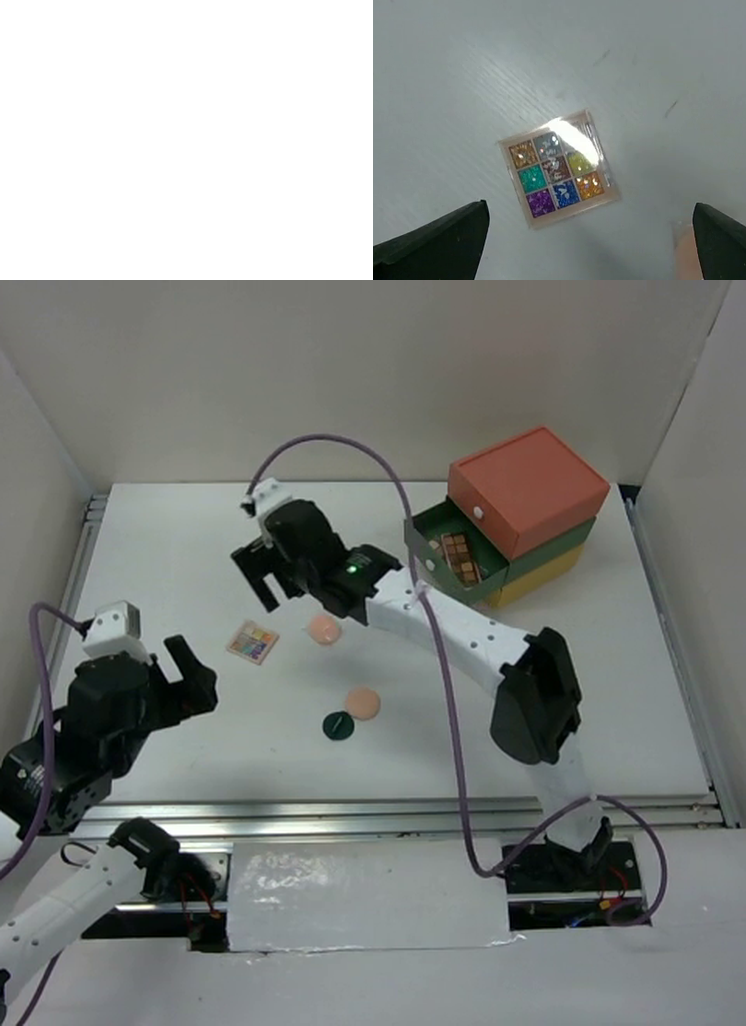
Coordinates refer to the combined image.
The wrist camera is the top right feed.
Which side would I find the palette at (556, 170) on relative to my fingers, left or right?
left
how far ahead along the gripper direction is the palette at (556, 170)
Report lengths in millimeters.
92
